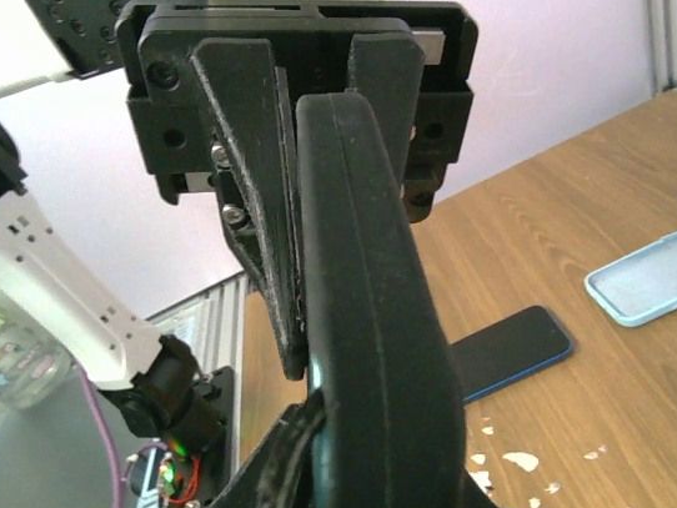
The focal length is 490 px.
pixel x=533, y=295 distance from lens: 0.515 m
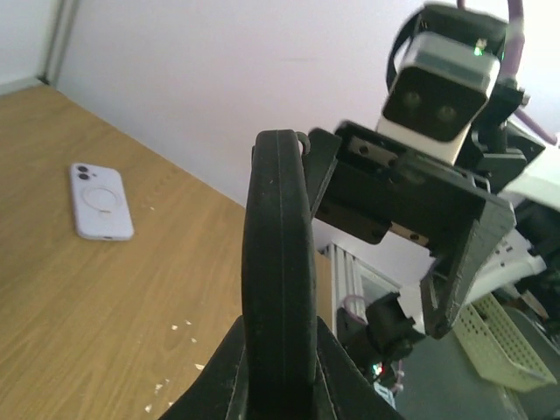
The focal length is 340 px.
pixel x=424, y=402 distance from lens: 0.645 m
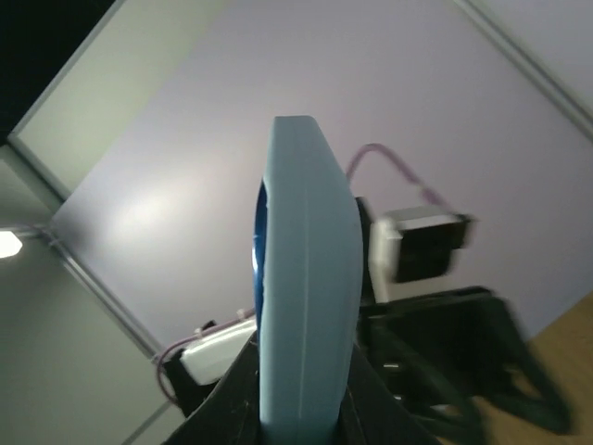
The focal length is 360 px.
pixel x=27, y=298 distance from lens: 0.908 m
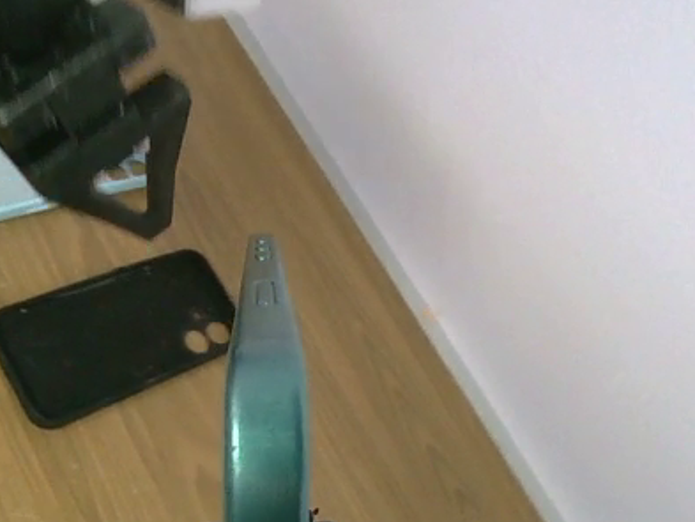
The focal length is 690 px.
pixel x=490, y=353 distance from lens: 0.546 m
